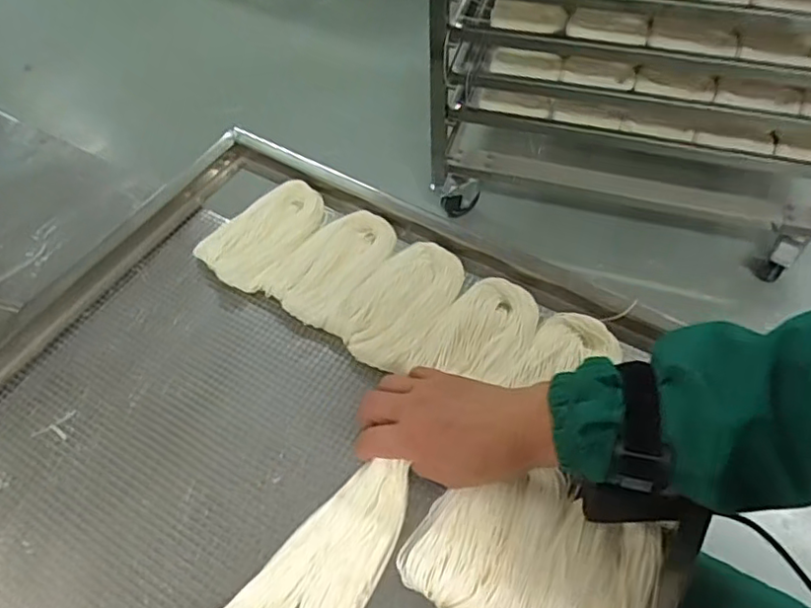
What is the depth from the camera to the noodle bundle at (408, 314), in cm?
58.3
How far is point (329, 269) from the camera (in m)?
0.609
